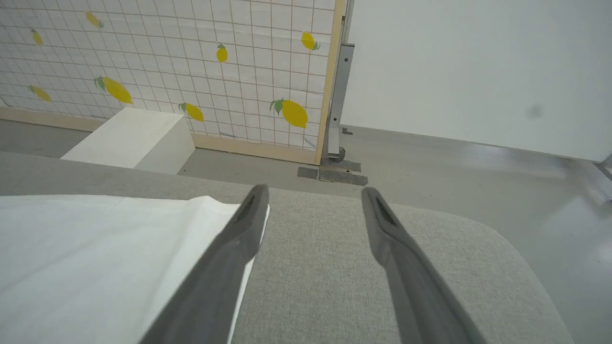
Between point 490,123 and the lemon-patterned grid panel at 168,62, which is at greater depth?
point 490,123
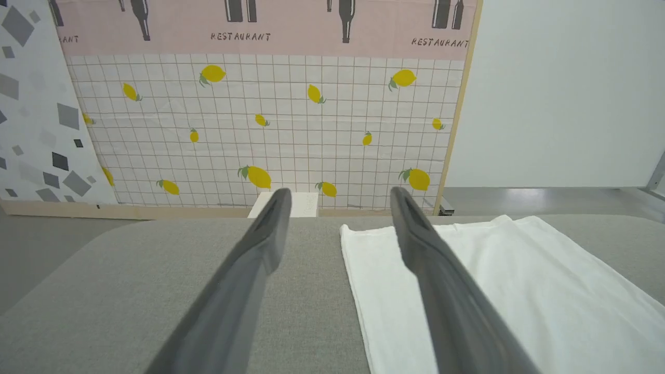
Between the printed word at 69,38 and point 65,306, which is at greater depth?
the printed word at 69,38
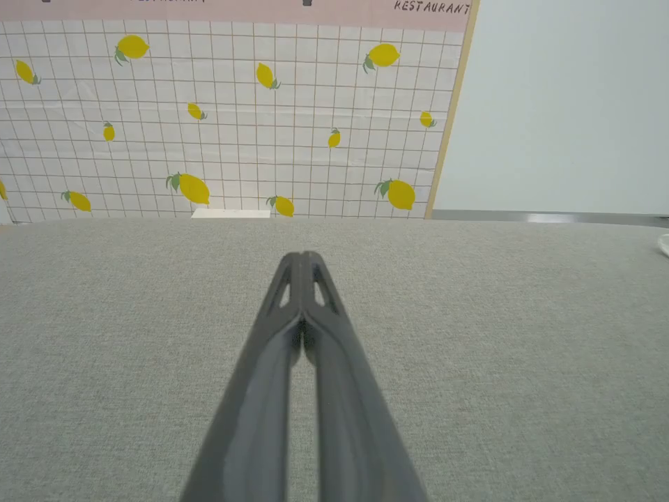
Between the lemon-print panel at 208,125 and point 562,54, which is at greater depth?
point 562,54
